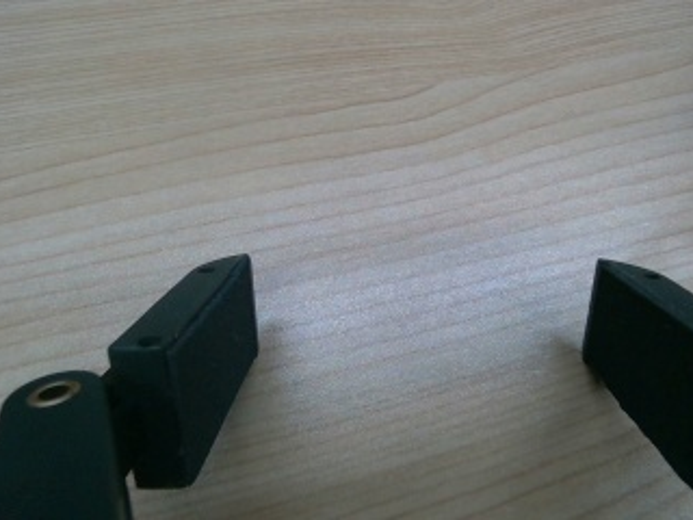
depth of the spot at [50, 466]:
5.1cm
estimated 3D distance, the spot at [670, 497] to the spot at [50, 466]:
10.8cm
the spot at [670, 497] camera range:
9.1cm
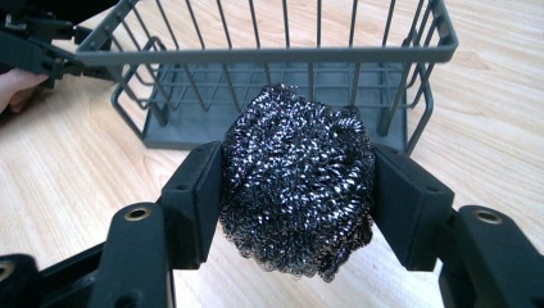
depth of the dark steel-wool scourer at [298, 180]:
8.1cm
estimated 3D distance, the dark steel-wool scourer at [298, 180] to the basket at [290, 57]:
9.7cm
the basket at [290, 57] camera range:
15.6cm
